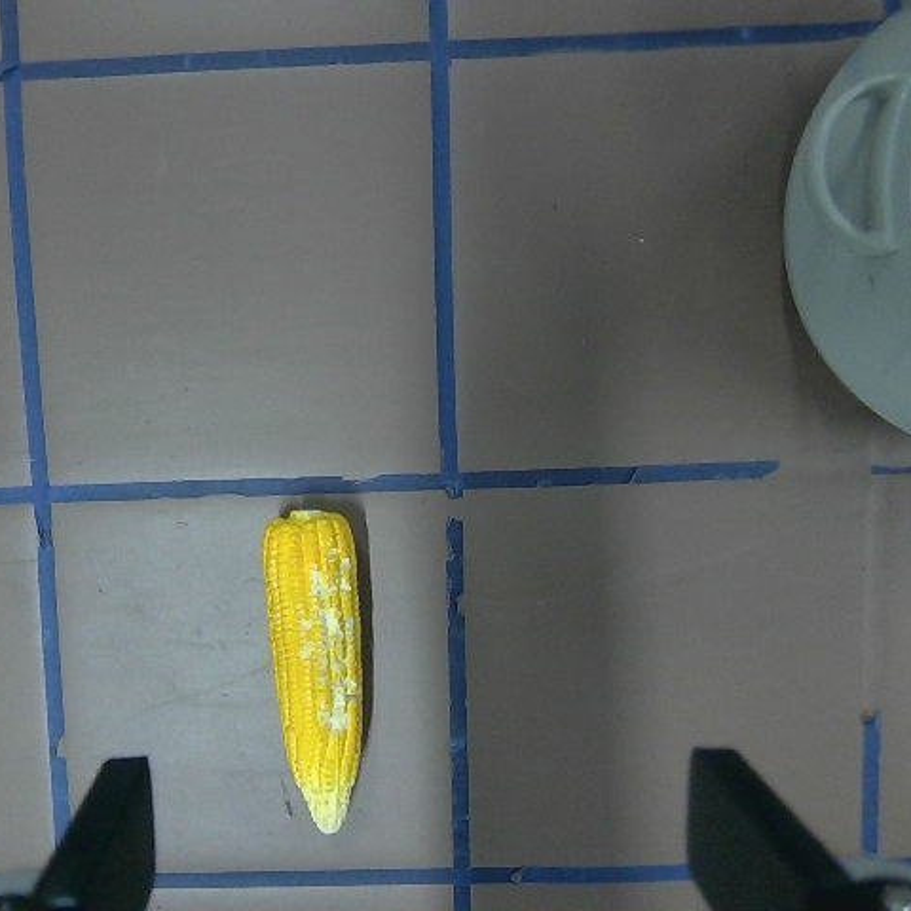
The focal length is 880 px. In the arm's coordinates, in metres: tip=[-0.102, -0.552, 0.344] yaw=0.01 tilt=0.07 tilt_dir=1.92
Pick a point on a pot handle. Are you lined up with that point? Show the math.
Pot handle: at (873, 238)
Going straight down, the gripper lands at: (386, 530)
Error right in the picture ≈ 0.204 m
Error up in the picture ≈ 0.136 m
Picture right, in the arm's axes = (cos(yaw), sin(yaw)) = (cos(0.01), sin(0.01)) = (1.000, 0.010)
Picture up, in the arm's axes = (-sin(yaw), cos(yaw)) = (-0.010, 1.000)
Move = error right * picture right + error up * picture up = 0.204 * (1.000, 0.010) + 0.136 * (-0.010, 1.000) = (0.203, 0.138) m
New position = tip + move = (-0.102, -0.552) + (0.203, 0.138) = (0.101, -0.414) m
Length of the move = sqrt(0.203^2 + 0.138^2) = 0.245 m
Lined up (within 0.02 m)? 0.245 >= 0.02, so no
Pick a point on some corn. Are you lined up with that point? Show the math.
Corn: at (308, 545)
Going straight down, the gripper lands at: (386, 530)
Error right in the picture ≈ -0.043 m
Error up in the picture ≈ -0.003 m
Picture right, in the arm's axes = (cos(yaw), sin(yaw)) = (cos(0.01), sin(0.01)) = (1.000, 0.010)
Picture up, in the arm's axes = (-sin(yaw), cos(yaw)) = (-0.010, 1.000)
Move = error right * picture right + error up * picture up = -0.043 * (1.000, 0.010) + (-0.003) * (-0.010, 1.000) = (-0.043, -0.003) m
New position = tip + move = (-0.102, -0.552) + (-0.043, -0.003) = (-0.145, -0.555) m
Length of the move = sqrt((-0.043)^2 + (-0.003)^2) = 0.043 m
Lined up (within 0.02 m)? 0.043 >= 0.02, so no
